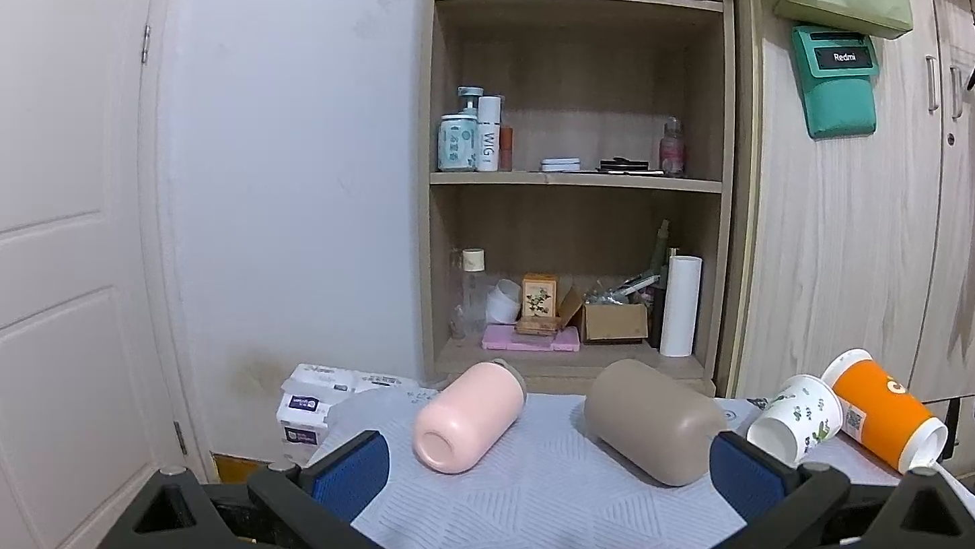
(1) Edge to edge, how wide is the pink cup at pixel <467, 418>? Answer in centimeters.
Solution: roughly 6.1 cm
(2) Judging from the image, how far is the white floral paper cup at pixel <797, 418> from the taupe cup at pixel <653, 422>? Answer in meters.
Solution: roughly 0.131 m
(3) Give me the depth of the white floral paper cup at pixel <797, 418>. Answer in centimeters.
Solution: Estimated at 37.7 cm.
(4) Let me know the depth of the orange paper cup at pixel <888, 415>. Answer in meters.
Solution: Approximately 0.376 m.
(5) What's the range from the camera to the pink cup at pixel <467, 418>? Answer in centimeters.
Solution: That's 37.7 cm.
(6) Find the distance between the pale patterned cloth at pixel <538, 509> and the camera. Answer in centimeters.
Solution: Estimated at 34.6 cm.
